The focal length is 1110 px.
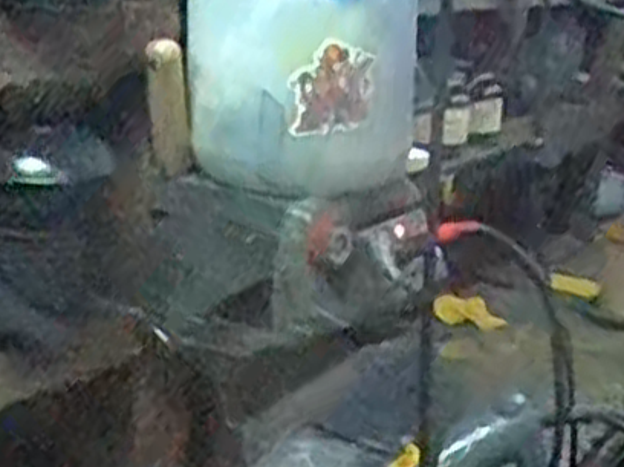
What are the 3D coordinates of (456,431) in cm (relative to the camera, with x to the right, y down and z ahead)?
(9.7, 13.2, 73.4)

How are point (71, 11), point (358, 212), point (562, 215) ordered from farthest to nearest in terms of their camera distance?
point (562, 215), point (358, 212), point (71, 11)

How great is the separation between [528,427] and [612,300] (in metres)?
0.74

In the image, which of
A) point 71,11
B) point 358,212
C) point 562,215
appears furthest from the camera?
point 562,215

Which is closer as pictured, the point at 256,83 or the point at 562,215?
the point at 256,83

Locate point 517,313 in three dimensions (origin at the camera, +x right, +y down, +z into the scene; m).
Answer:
(0.134, 0.052, 0.720)

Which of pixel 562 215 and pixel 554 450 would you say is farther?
pixel 562 215

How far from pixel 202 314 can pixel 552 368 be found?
0.774ft

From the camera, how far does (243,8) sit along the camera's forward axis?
26.03 inches

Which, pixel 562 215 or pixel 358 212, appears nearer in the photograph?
pixel 358 212

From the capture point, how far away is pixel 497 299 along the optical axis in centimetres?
72.4

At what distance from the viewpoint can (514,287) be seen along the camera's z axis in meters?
0.71

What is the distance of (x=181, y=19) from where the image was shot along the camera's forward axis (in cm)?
71.8

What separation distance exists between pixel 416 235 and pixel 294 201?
0.289 ft

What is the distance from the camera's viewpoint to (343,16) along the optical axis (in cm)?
64.9

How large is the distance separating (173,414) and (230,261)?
122 mm

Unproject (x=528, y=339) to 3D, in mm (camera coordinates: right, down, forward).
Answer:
(143, 69, 726)

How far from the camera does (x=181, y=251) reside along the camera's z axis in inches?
28.59

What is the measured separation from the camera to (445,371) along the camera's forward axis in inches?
28.58

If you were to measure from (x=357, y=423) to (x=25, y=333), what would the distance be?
0.23m

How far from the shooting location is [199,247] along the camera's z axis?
72.0 cm

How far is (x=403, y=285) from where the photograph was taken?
69.0 cm

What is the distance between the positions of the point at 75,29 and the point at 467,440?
36.0cm
